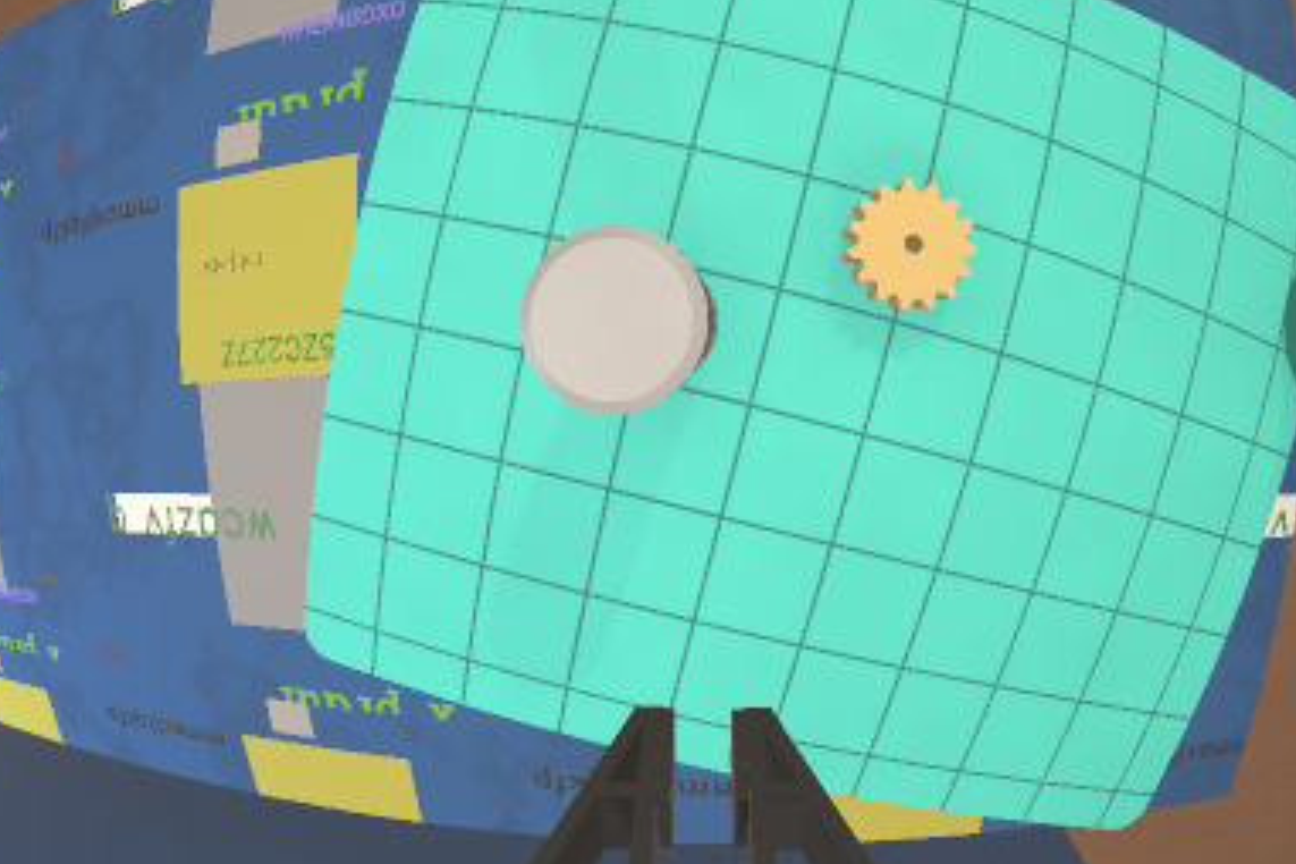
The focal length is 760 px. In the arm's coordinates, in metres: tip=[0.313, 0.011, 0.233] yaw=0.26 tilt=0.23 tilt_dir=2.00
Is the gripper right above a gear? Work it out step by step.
Gear: pixel (930, 243)
Going straight down, the gripper lands at: (723, 477)
Offset right in the picture ≈ 0.086 m
Offset up in the picture ≈ 0.106 m
Picture right, in the arm's axes = (cos(yaw), sin(yaw)) = (cos(0.26), sin(0.26)) = (0.966, 0.257)
Picture up, in the arm's axes = (-sin(yaw), cos(yaw)) = (-0.257, 0.966)
Move = offset right × picture right + offset up × picture up = 0.086 × (0.966, 0.257) + 0.106 × (-0.257, 0.966) = (0.056, 0.124) m
Target = tip + move = (0.313, 0.011) + (0.056, 0.124) = (0.369, 0.135) m
Distance to move = √(0.056² + 0.124²) = 0.136 m
Lined up (within 0.02 m)? 0.136 ≥ 0.02, so no
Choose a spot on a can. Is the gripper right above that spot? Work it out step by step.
Can: pixel (617, 321)
Going straight down, the gripper lands at: (723, 477)
Offset right in the picture ≈ -0.028 m
Offset up in the picture ≈ 0.071 m
Picture right, in the arm's axes = (cos(yaw), sin(yaw)) = (cos(0.26), sin(0.26)) = (0.966, 0.257)
Picture up, in the arm's axes = (-sin(yaw), cos(yaw)) = (-0.257, 0.966)
Move = offset right × picture right + offset up × picture up = -0.028 × (0.966, 0.257) + 0.071 × (-0.257, 0.966) = (-0.045, 0.061) m
Target = tip + move = (0.313, 0.011) + (-0.045, 0.061) = (0.268, 0.072) m
Distance to move = √((-0.045)² + 0.061²) = 0.076 m
Lined up (within 0.02 m)? 0.076 ≥ 0.02, so no
